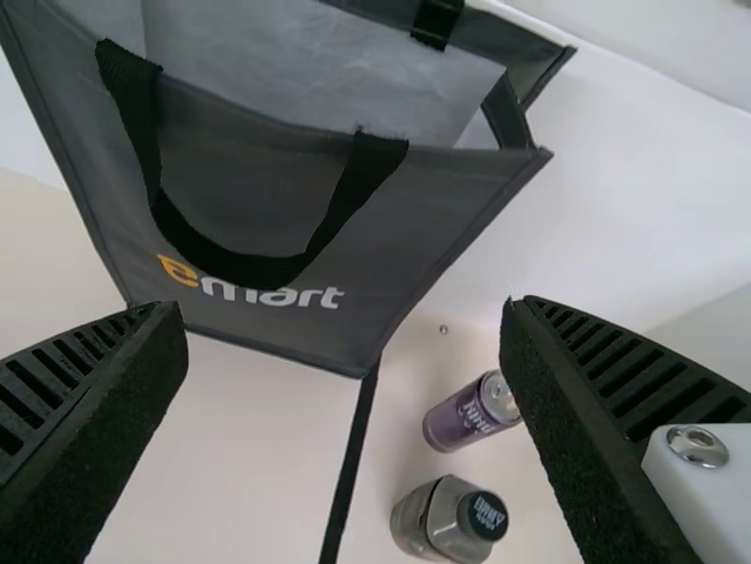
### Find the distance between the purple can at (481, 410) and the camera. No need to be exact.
~445 millimetres

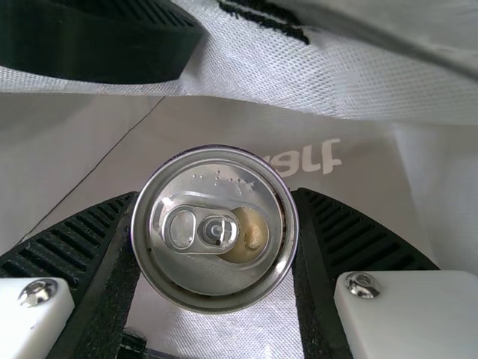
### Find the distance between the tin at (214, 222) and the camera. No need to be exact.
~95 millimetres

